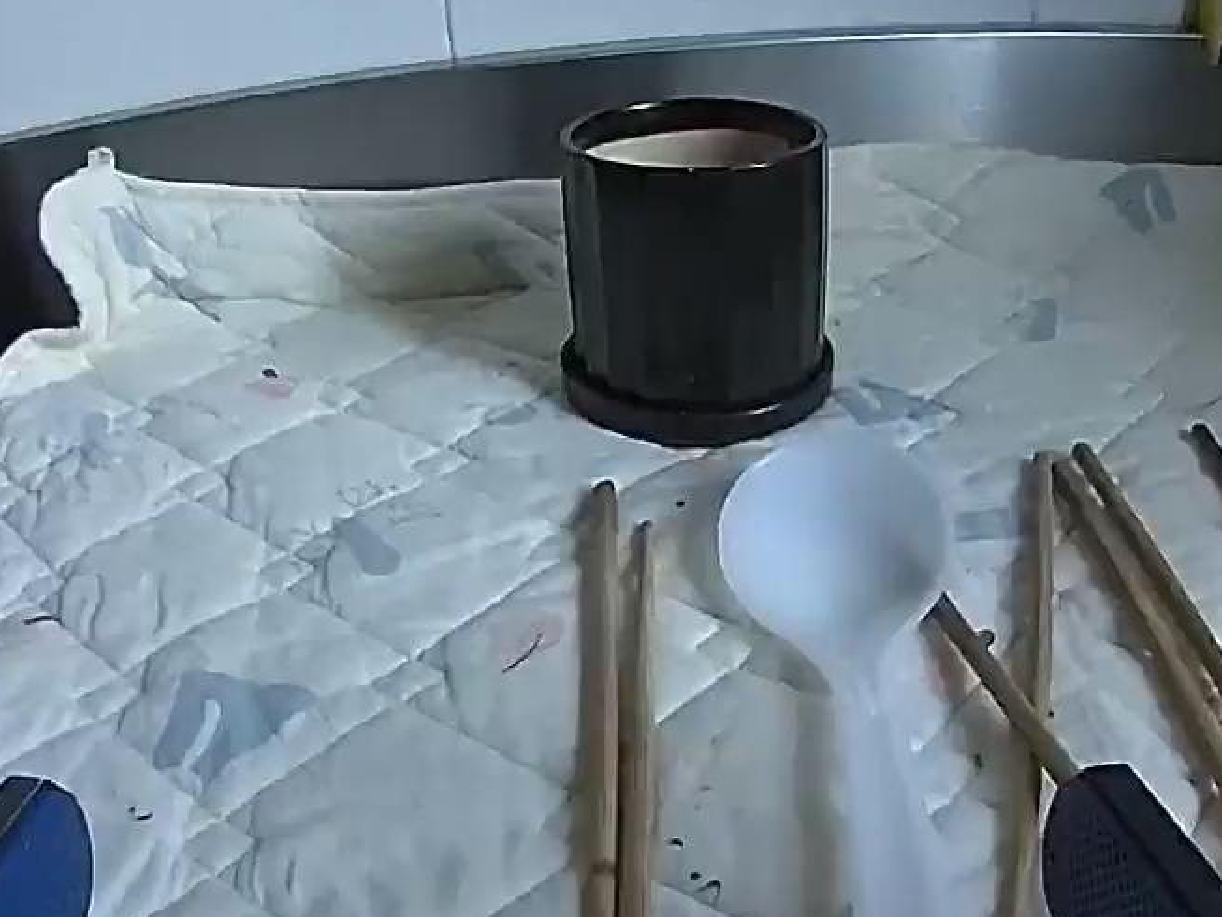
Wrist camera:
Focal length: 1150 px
Would swinging the camera left bring the white plastic spoon located at (835, 541) closer to the middle of the image? No
In a horizontally flipped print of this photo, which half, left or right, should you tell a friend to check for the white plastic spoon located at (835, 541)? Left
